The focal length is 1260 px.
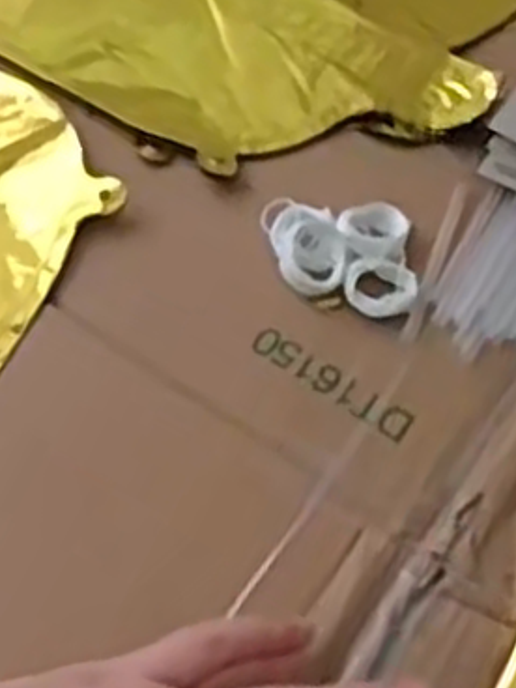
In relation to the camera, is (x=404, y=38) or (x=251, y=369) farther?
(x=404, y=38)

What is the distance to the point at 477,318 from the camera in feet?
1.549

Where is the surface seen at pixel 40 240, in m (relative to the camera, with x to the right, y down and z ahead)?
(-0.082, -0.039, 0.472)

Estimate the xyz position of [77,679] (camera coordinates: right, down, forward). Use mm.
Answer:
(-50, 92, 365)

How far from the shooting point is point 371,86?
53.1 cm

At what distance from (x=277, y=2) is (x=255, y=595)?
27.4cm

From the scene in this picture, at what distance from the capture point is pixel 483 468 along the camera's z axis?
441 mm

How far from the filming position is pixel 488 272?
1.589ft

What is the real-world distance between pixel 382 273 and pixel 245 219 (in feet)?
0.191

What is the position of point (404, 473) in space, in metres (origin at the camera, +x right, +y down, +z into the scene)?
(0.049, 0.043, 0.436)

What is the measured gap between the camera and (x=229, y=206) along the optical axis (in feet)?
1.619

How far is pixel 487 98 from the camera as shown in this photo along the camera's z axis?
0.525m

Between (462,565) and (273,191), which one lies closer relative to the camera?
(462,565)

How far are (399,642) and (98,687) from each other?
99 mm

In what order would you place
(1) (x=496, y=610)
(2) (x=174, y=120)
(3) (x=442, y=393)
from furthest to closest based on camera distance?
(2) (x=174, y=120) > (3) (x=442, y=393) > (1) (x=496, y=610)

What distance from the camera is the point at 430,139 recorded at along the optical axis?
0.521 meters

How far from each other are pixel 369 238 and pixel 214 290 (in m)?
0.063

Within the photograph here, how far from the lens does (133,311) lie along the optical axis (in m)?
0.463

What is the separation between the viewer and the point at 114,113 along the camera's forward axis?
0.516 m

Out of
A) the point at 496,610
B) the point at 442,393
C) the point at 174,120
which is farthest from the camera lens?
the point at 174,120

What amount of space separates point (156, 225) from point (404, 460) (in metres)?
0.131
